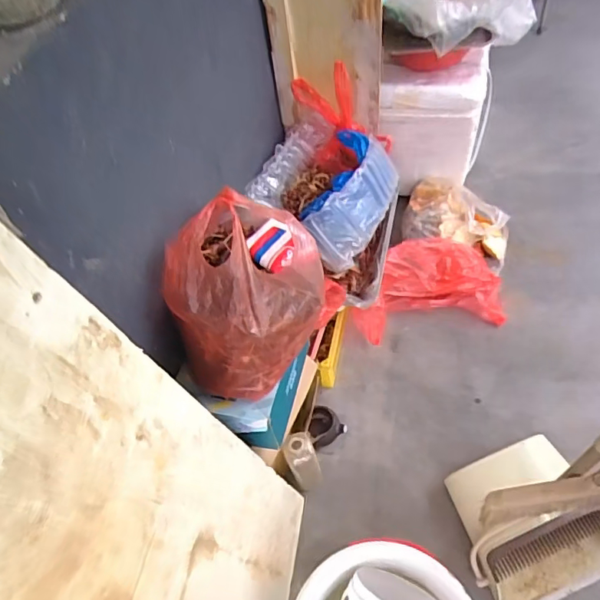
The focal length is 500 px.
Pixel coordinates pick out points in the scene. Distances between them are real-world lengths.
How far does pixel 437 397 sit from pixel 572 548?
36.4 centimetres

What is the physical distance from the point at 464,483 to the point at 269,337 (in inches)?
21.03

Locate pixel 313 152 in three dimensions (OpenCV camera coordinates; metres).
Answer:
(0.031, -0.341, 1.160)

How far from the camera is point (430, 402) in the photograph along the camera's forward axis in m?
1.106

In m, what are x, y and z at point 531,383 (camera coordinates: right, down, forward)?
(0.510, 0.184, 1.108)

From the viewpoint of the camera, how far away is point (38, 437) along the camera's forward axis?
1.386ft

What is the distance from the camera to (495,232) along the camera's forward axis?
4.069 feet

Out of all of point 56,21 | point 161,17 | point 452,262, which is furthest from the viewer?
point 452,262

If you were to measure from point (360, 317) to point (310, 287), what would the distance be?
433mm

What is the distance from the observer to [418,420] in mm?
1080

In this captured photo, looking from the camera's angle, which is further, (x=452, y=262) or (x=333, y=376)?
(x=452, y=262)

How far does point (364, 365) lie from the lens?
3.799 feet

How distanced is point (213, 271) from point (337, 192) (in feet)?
1.285

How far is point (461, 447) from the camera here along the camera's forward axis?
104.0 centimetres

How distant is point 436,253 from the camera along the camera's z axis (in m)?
1.222

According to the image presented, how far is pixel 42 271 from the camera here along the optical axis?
42.6 cm

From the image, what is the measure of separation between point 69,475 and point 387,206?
82.2cm

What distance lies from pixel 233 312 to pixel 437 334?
65.8 centimetres

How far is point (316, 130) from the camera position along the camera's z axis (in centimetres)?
114.4

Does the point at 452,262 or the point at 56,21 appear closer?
the point at 56,21

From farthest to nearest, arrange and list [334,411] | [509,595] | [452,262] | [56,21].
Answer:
1. [452,262]
2. [334,411]
3. [509,595]
4. [56,21]

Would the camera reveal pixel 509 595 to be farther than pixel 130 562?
Yes

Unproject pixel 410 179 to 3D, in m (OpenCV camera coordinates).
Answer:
(0.300, -0.327, 1.367)
